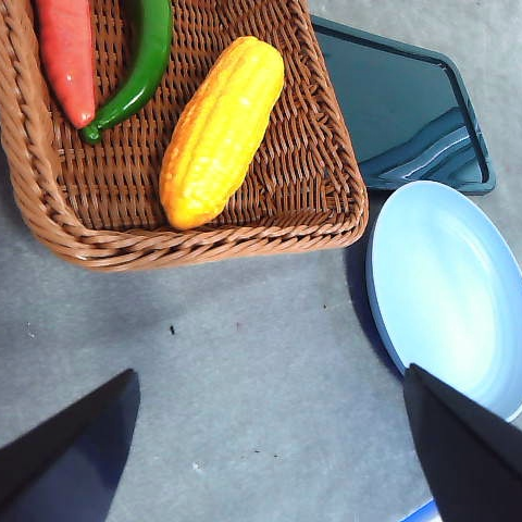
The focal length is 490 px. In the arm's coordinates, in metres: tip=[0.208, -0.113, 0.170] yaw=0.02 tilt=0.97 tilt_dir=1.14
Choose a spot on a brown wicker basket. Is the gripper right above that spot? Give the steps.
Brown wicker basket: at (101, 238)
Where the gripper would land: (109, 449)
Offset right in the picture ≈ -0.033 m
Offset up in the picture ≈ 0.071 m
Picture right, in the arm's axes = (cos(yaw), sin(yaw)) = (cos(0.02), sin(0.02)) = (1.000, 0.020)
Picture up, in the arm's axes = (-sin(yaw), cos(yaw)) = (-0.020, 1.000)
Move = offset right × picture right + offset up × picture up = -0.033 × (1.000, 0.020) + 0.071 × (-0.020, 1.000) = (-0.034, 0.070) m
Goal = tip + move = (0.208, -0.113) + (-0.034, 0.070) = (0.174, -0.043) m
Distance to move = √((-0.034)² + 0.070²) = 0.078 m
Lined up (within 0.02 m)? 0.078 ≥ 0.02, so no
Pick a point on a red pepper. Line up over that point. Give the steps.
Red pepper: at (65, 50)
Where the gripper would land: (109, 449)
Offset right in the picture ≈ -0.062 m
Offset up in the picture ≈ 0.180 m
Picture right, in the arm's axes = (cos(yaw), sin(yaw)) = (cos(0.02), sin(0.02)) = (1.000, 0.020)
Picture up, in the arm's axes = (-sin(yaw), cos(yaw)) = (-0.020, 1.000)
Move = offset right × picture right + offset up × picture up = -0.062 × (1.000, 0.020) + 0.180 × (-0.020, 1.000) = (-0.066, 0.179) m
Goal = tip + move = (0.208, -0.113) + (-0.066, 0.179) = (0.142, 0.066) m
Distance to move = √((-0.066)² + 0.179²) = 0.191 m
Already lined up (within 0.02 m)? 0.191 ≥ 0.02, so no
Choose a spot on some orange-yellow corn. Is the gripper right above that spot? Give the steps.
Orange-yellow corn: at (220, 133)
Where the gripper would land: (109, 449)
Offset right in the picture ≈ 0.020 m
Offset up in the picture ≈ 0.157 m
Picture right, in the arm's axes = (cos(yaw), sin(yaw)) = (cos(0.02), sin(0.02)) = (1.000, 0.020)
Picture up, in the arm's axes = (-sin(yaw), cos(yaw)) = (-0.020, 1.000)
Move = offset right × picture right + offset up × picture up = 0.020 × (1.000, 0.020) + 0.157 × (-0.020, 1.000) = (0.017, 0.157) m
Goal = tip + move = (0.208, -0.113) + (0.017, 0.157) = (0.225, 0.044) m
Distance to move = √(0.017² + 0.157²) = 0.158 m
Lined up (within 0.02 m)? 0.158 ≥ 0.02, so no
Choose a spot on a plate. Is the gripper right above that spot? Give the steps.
Plate: at (450, 299)
Where the gripper would land: (109, 449)
Offset right in the picture ≈ 0.274 m
Offset up in the picture ≈ 0.137 m
Picture right, in the arm's axes = (cos(yaw), sin(yaw)) = (cos(0.02), sin(0.02)) = (1.000, 0.020)
Picture up, in the arm's axes = (-sin(yaw), cos(yaw)) = (-0.020, 1.000)
Move = offset right × picture right + offset up × picture up = 0.274 × (1.000, 0.020) + 0.137 × (-0.020, 1.000) = (0.271, 0.142) m
Goal = tip + move = (0.208, -0.113) + (0.271, 0.142) = (0.479, 0.029) m
Distance to move = √(0.271² + 0.142²) = 0.306 m
Lined up (within 0.02 m)? 0.306 ≥ 0.02, so no
